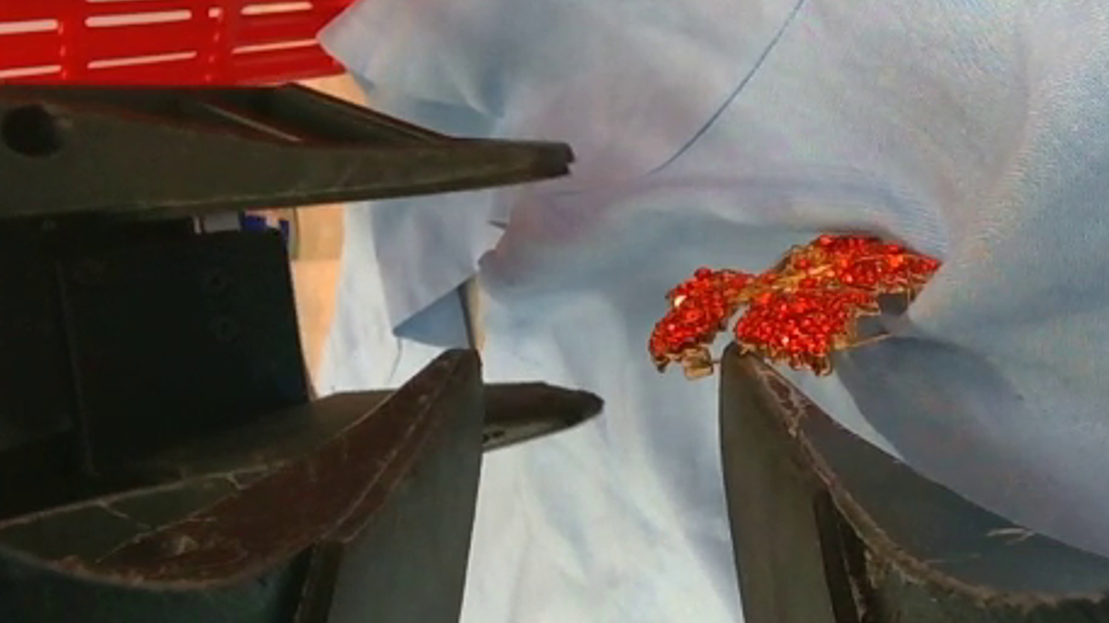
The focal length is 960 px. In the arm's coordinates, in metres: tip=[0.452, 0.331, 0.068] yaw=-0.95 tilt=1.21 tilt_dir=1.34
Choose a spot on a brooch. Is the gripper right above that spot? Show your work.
Brooch: at (797, 301)
Where the gripper would land: (663, 362)
Gap right in the image ~ 0.019 m
Gap up in the image ~ 0.012 m
Image right, in the arm's axes = (cos(yaw), sin(yaw)) = (cos(-0.95), sin(-0.95)) = (0.582, -0.813)
Image up, in the arm's axes = (-sin(yaw), cos(yaw)) = (0.813, 0.582)
Move = gap right * image right + gap up * image up = 0.019 * (0.582, -0.813) + 0.012 * (0.813, 0.582) = (0.021, -0.008) m
Target = tip + move = (0.452, 0.331) + (0.021, -0.008) = (0.473, 0.323) m
Distance to move = sqrt(0.021**2 + (-0.008)**2) = 0.022 m
Lined up (within 0.02 m)? 0.022 >= 0.02, so no
